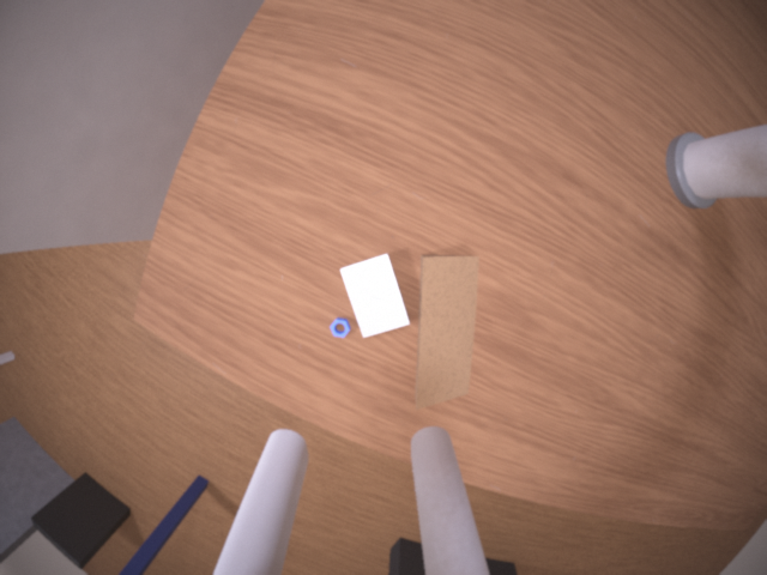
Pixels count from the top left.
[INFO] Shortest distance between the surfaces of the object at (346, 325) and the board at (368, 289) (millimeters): 12 mm
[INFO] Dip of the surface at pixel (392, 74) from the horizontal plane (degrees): 0 degrees
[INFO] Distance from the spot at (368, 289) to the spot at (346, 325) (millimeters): 41 mm
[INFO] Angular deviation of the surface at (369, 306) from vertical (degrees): 89 degrees
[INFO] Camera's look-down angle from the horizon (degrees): 81 degrees
